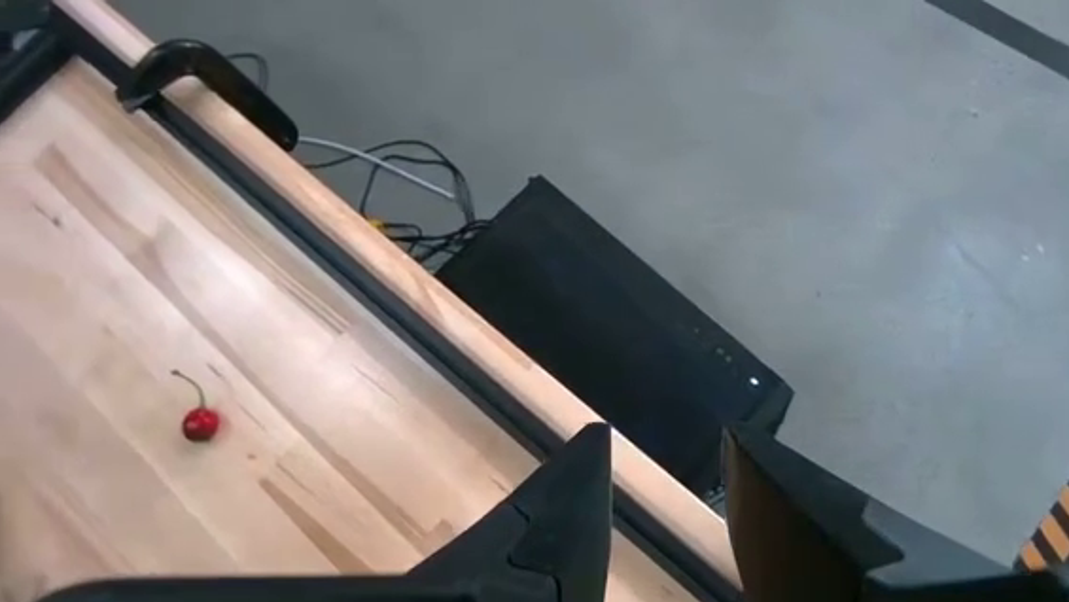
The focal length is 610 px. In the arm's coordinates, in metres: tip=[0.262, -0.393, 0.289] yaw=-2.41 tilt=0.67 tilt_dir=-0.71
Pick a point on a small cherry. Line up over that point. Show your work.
Small cherry: pixel (199, 424)
Spot straight below the gripper: (679, 508)
Error right in the image ≈ -0.331 m
Error up in the image ≈ 0.055 m
Image right, in the arm's axes = (cos(yaw), sin(yaw)) = (cos(-2.41), sin(-2.41)) = (-0.744, -0.668)
Image up, in the arm's axes = (-sin(yaw), cos(yaw)) = (0.668, -0.744)
Move = error right × image right + error up × image up = -0.331 × (-0.744, -0.668) + 0.055 × (0.668, -0.744) = (0.283, 0.180) m
Target = tip + move = (0.262, -0.393) + (0.283, 0.180) = (0.545, -0.213) m
Length of the move = √(0.283² + 0.180²) = 0.335 m
Lined up before the move (within 0.02 m)? 0.335 ≥ 0.02, so no
